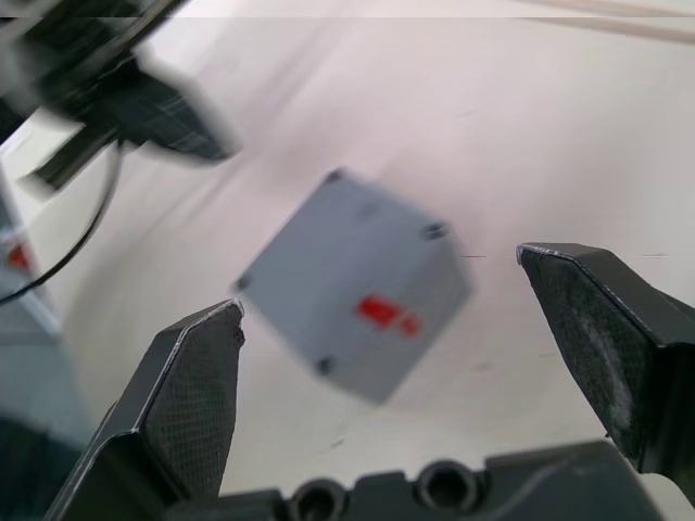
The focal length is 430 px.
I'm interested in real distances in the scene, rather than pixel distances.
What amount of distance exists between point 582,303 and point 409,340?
0.10m

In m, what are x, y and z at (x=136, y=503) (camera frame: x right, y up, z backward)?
(-0.031, -0.036, -0.062)

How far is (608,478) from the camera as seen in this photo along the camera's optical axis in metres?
0.05

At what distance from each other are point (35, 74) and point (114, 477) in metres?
0.18

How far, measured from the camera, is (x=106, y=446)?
0.197ft

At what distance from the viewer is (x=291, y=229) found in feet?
0.57

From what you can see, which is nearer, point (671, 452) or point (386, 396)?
point (671, 452)

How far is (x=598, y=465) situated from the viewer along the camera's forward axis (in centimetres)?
4.8

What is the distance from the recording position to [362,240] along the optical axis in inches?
6.36

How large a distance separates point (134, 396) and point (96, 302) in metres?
0.24

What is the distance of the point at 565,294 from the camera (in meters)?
0.08

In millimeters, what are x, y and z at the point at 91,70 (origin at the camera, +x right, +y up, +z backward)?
(-111, 82, -181)

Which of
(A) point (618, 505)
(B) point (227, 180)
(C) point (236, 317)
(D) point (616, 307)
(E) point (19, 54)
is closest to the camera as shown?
(A) point (618, 505)

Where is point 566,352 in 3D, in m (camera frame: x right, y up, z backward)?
(0.045, -0.019, -0.087)

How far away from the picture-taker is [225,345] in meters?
0.09

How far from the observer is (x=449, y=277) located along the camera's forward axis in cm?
17.0

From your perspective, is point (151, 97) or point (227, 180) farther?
point (227, 180)

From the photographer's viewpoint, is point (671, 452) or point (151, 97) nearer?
point (671, 452)

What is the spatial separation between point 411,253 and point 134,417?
10.8 centimetres

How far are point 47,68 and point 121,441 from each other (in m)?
0.18

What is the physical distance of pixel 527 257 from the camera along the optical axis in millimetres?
106

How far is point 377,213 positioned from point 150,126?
0.11m

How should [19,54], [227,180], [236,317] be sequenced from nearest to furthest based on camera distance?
[236,317]
[19,54]
[227,180]
